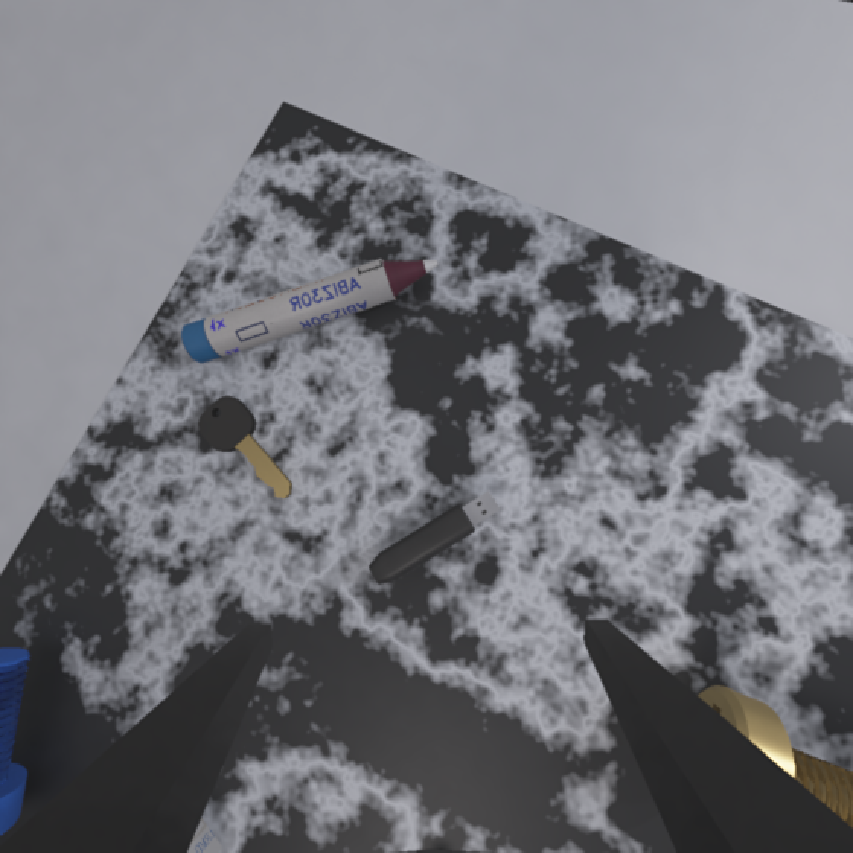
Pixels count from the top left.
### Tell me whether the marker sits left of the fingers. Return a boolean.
true

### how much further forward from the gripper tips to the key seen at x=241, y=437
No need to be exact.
approximately 11 centimetres

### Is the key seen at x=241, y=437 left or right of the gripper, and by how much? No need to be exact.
left 8 centimetres

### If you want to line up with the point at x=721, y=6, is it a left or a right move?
right

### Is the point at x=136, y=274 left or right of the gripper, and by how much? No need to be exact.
left 13 centimetres

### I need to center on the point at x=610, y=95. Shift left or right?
right

